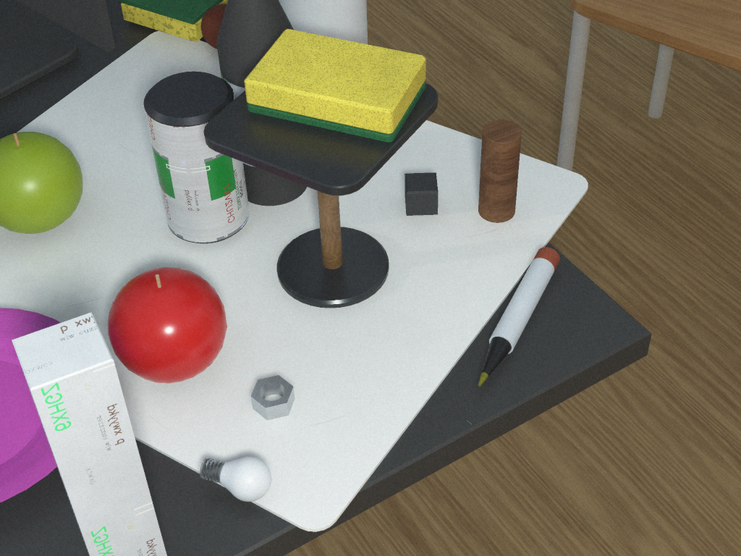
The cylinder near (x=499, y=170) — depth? 87.9 cm, roughly.
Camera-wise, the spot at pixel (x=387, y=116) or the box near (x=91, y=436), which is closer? The box near (x=91, y=436) sits closer.
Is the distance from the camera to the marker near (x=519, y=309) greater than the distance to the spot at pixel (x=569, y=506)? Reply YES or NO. NO
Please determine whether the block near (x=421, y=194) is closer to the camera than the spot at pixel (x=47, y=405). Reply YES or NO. NO
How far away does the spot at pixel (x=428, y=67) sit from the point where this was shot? Estimated at 249.1 cm.
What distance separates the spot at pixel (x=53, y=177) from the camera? It's roughly 87.8 cm from the lens.
